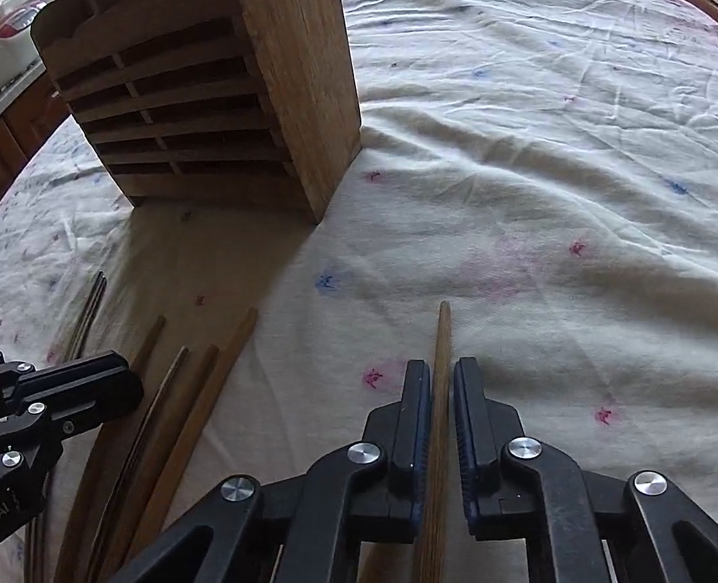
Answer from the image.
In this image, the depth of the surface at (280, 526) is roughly 70 mm.
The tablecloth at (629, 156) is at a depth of 159 mm.
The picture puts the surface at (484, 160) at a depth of 175 mm.
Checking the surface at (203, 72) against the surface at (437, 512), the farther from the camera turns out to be the surface at (203, 72).
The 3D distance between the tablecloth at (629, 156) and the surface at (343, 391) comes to 168 mm.
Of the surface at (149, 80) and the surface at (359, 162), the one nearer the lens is the surface at (149, 80).
